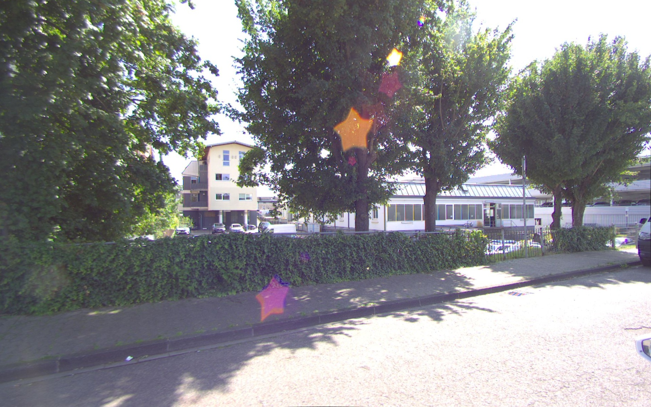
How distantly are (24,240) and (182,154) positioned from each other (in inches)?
191

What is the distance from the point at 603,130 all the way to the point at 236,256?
43.1 feet

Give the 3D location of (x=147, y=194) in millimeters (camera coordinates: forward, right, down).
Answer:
(9619, -5202, -307)

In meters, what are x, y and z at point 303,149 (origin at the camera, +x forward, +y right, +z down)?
(11.00, -0.82, -1.80)

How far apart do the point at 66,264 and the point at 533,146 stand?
1423 centimetres

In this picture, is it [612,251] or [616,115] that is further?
[612,251]

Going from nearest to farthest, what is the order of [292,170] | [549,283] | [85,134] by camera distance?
[85,134]
[549,283]
[292,170]

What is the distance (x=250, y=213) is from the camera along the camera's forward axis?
69.0 metres

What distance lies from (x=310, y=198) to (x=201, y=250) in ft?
13.0

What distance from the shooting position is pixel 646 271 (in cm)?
842

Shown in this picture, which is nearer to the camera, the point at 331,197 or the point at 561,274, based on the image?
the point at 561,274

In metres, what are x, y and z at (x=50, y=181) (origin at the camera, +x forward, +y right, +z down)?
(5.46, -4.54, -0.38)

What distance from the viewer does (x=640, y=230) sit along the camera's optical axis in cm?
997

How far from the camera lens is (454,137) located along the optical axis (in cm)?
1035

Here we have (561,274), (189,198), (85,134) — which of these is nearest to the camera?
(85,134)

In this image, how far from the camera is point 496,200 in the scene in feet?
153

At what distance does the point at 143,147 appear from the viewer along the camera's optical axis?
365 inches

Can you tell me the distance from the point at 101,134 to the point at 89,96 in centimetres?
65

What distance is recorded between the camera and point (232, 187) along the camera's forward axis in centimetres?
5925

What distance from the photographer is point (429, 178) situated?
10.3 meters

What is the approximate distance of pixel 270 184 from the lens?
1039 centimetres

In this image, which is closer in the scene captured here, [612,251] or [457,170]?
[457,170]

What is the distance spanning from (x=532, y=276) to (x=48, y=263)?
30.7ft
